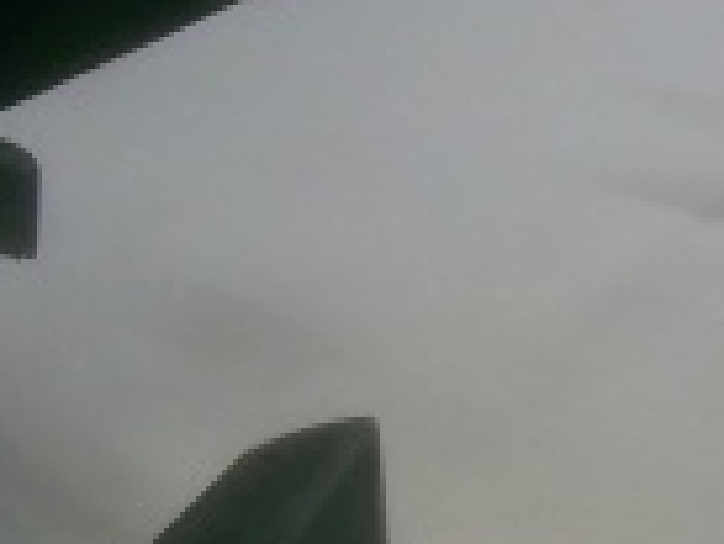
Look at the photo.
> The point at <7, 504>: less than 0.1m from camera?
no
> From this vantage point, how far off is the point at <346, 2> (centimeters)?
around 58.1cm
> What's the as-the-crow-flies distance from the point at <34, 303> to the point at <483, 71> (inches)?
around 7.4in
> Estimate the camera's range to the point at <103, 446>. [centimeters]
around 33.3cm
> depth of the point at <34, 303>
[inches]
around 16.3in
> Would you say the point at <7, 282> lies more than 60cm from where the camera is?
no
